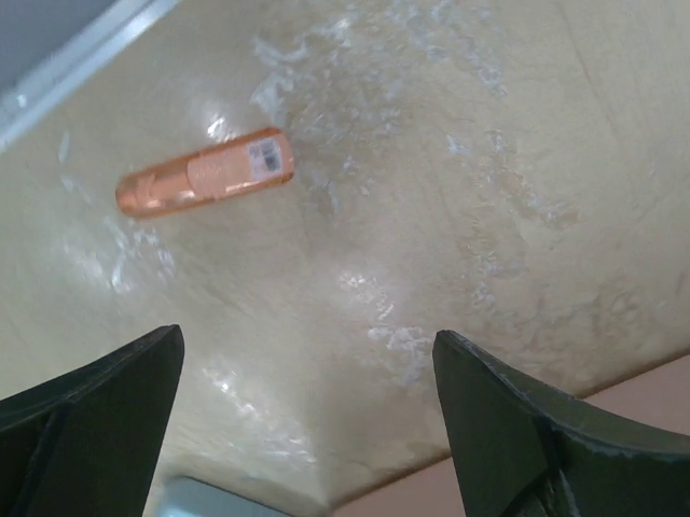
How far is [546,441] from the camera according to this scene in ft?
0.24

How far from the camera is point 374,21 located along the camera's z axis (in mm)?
224

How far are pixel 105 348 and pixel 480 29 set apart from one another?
0.26m

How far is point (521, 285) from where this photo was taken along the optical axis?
0.27 m

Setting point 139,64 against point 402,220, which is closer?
point 139,64

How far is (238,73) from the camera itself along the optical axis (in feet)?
0.72

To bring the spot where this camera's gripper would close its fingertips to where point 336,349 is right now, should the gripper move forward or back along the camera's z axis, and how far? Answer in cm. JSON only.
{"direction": "forward", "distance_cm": 11.6}

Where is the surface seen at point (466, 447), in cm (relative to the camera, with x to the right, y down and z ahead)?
(2.9, 4.6, 11.3)

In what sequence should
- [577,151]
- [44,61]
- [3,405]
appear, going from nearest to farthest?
[3,405]
[44,61]
[577,151]

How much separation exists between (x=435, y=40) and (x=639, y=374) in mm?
237

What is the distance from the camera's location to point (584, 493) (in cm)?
6.2

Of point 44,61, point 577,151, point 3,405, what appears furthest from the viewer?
point 577,151

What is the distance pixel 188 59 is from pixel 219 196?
6.5cm

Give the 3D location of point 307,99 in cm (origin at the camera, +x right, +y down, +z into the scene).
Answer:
(-1.9, -7.8, 22.8)

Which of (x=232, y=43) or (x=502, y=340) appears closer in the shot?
(x=232, y=43)

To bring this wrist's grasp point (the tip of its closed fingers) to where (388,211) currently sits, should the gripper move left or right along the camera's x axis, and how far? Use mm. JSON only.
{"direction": "right", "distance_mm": 35}

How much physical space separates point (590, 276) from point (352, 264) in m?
0.14

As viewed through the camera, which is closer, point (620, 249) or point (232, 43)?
point (232, 43)

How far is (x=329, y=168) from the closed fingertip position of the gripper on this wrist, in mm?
115

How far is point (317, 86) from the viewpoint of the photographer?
0.747 feet

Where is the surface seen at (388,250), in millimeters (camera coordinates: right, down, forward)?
(23, -4, 253)

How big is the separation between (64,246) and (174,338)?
13.2 cm

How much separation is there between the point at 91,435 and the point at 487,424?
0.08m

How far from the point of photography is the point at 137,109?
21.9 centimetres

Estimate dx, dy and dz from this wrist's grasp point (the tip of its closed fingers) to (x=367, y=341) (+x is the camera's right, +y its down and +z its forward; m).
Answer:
(0.024, 0.022, 0.117)

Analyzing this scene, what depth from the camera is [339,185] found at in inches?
9.50

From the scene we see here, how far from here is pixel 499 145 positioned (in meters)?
0.25
